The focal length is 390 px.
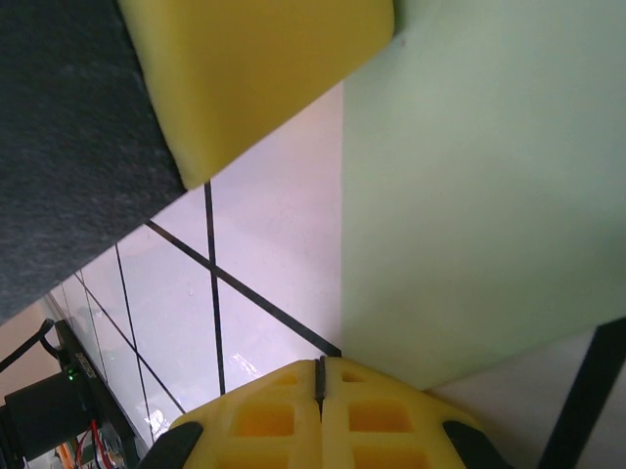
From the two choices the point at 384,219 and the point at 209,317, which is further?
the point at 209,317

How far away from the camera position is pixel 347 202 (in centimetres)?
7.6

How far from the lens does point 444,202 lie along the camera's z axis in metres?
0.061

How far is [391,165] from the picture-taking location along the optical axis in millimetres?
67

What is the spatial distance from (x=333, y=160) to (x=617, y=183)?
0.045 meters

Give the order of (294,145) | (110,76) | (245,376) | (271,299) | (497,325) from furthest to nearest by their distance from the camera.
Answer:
(245,376) > (271,299) > (294,145) > (497,325) > (110,76)

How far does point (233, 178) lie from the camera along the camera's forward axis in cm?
10.4

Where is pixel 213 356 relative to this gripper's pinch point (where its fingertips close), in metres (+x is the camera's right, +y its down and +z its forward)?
(-0.039, 0.010, 0.052)

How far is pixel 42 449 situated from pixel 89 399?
0.049 m

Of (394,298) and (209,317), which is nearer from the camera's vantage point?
(394,298)

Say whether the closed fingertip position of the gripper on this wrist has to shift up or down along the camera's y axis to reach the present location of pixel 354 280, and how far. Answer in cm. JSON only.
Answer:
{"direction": "up", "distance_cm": 2.6}

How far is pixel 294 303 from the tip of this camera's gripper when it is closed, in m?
0.020

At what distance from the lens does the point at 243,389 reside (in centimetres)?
7.5

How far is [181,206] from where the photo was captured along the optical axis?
132 millimetres

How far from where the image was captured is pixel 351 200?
0.075 metres

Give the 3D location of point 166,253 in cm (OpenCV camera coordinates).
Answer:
(-5.8, 0.6, 15.4)

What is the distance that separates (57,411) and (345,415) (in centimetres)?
38.1

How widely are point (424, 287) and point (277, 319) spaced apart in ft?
0.164

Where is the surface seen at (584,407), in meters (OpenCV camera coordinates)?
(0.038, 0.024, 0.054)

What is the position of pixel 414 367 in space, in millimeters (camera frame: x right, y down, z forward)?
(20, 25, 75)

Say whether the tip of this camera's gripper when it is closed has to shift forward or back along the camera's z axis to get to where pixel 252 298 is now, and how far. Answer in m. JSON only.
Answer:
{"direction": "forward", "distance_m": 0.020}

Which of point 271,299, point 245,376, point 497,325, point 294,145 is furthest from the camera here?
point 245,376

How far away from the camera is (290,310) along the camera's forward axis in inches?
3.96

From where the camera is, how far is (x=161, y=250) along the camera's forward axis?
0.156 metres

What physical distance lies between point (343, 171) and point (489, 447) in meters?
0.052

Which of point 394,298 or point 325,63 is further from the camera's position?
point 394,298

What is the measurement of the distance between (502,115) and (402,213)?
0.022 metres
